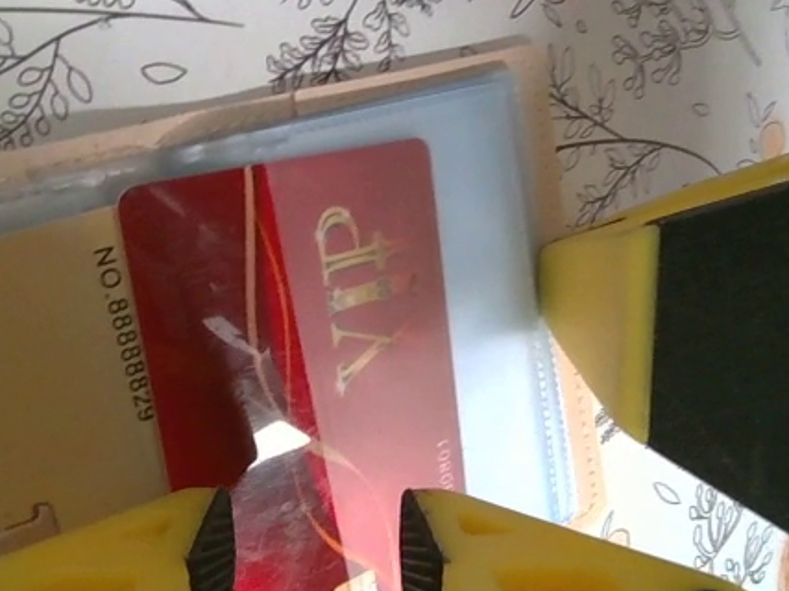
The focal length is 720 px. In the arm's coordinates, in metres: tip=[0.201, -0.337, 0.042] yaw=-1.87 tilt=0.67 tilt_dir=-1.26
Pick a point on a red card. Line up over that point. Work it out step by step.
Red card: pixel (298, 314)
Going straight down, the gripper lands at: (256, 479)
Gap right in the picture ≈ 0.007 m
Gap up in the picture ≈ 0.024 m
Picture right, in the arm's axes = (cos(yaw), sin(yaw)) = (cos(-1.87), sin(-1.87)) = (-0.295, -0.956)
Picture up, in the arm's axes = (-sin(yaw), cos(yaw)) = (0.956, -0.295)
Move = gap right × picture right + gap up × picture up = 0.007 × (-0.295, -0.956) + 0.024 × (0.956, -0.295) = (0.021, -0.014) m
Goal = tip + move = (0.201, -0.337) + (0.021, -0.014) = (0.222, -0.351) m
Length of the move = √(0.021² + (-0.014)²) = 0.025 m
Lined up before the move (within 0.02 m)? 0.025 ≥ 0.02, so no
